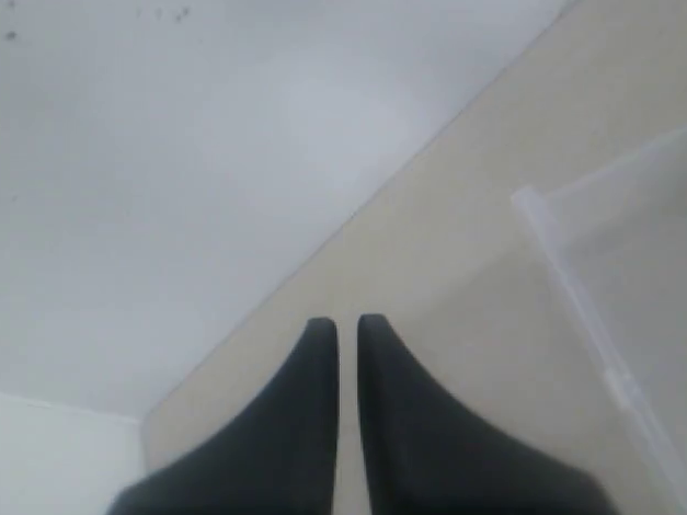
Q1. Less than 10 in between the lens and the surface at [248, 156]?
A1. no

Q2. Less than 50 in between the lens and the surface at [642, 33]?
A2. yes

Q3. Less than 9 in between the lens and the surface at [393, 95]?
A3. no

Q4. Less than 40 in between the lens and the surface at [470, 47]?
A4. yes

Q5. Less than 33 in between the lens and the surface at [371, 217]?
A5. yes

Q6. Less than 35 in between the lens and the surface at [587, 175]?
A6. yes

